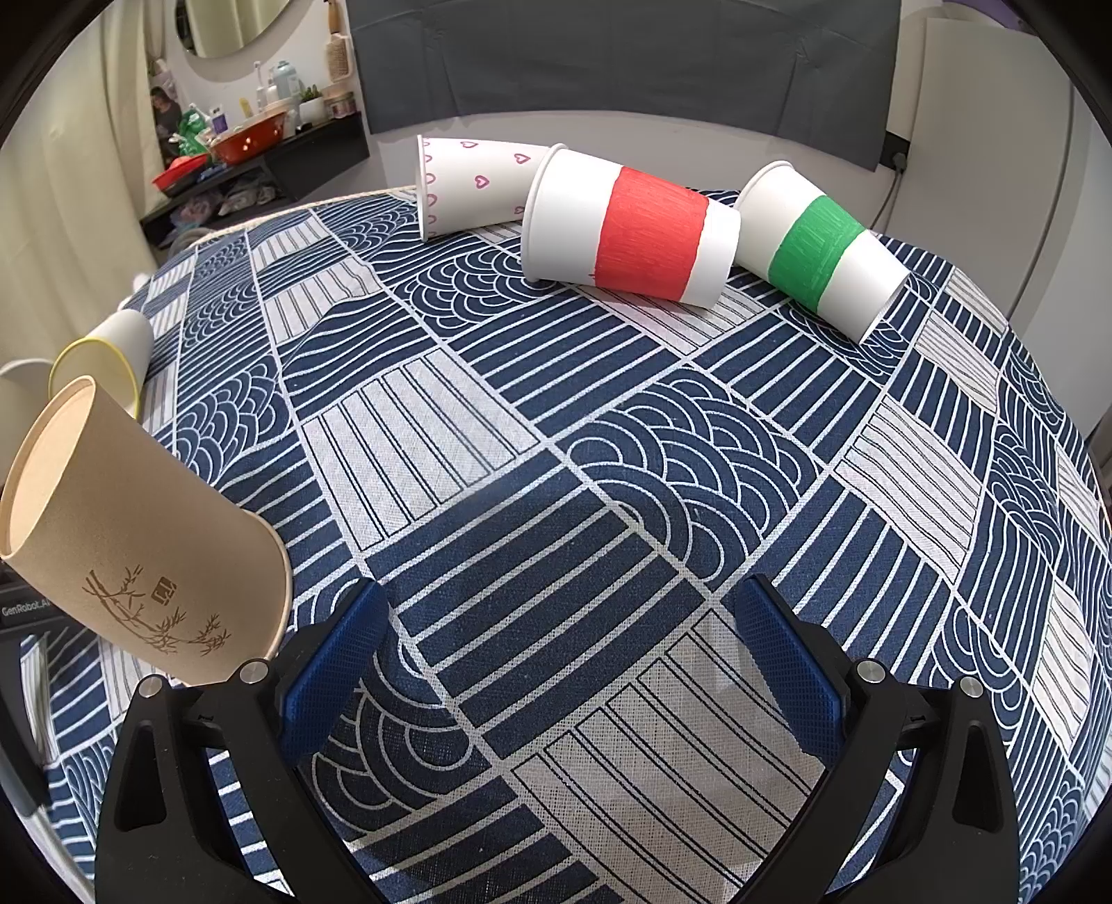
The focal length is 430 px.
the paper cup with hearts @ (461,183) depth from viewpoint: 8.4 inches.
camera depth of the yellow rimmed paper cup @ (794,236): 6.5 inches.
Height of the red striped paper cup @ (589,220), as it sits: 2.6 inches.
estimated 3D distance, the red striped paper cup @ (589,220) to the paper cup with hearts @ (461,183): 4.4 inches.
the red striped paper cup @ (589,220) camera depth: 6.2 inches.
